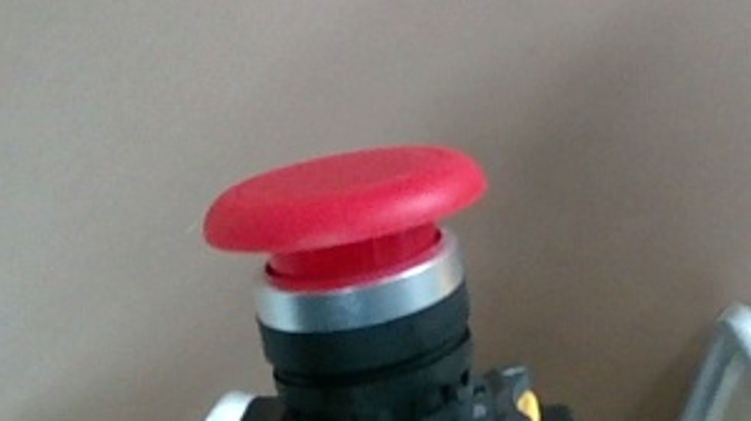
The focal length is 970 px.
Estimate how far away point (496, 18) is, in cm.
38.2
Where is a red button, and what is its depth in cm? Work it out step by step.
Location: (336, 219)
Endpoints: (213, 246), (483, 192)
Apparent size = sqrt((483 - 213)^2 + (246 - 192)^2) = 275 px
True size: about 3.7 cm
Distance from the camera = focal length * true size / apparent size = 970 * 3.7 / 275 = 13.1 cm
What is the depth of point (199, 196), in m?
0.398
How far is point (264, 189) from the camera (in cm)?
13.1
